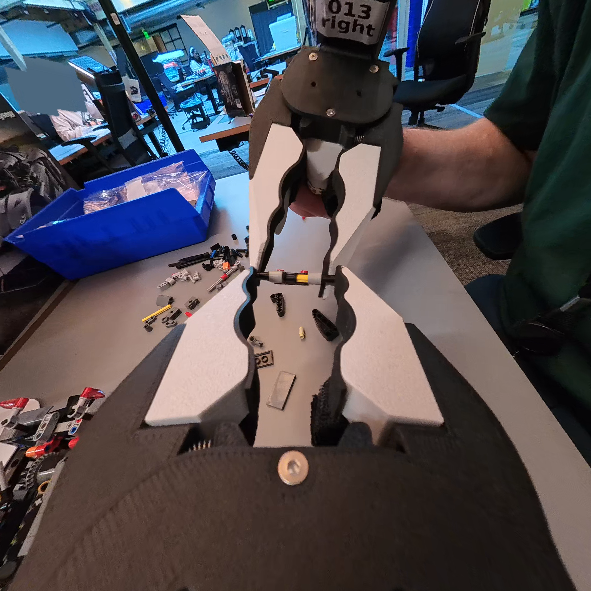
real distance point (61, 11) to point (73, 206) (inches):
315.4
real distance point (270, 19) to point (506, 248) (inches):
271.3
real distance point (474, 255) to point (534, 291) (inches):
49.3
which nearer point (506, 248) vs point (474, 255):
point (506, 248)
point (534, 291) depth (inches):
8.7
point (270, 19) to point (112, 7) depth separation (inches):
147.8
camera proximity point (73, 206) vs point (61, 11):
point (73, 206)
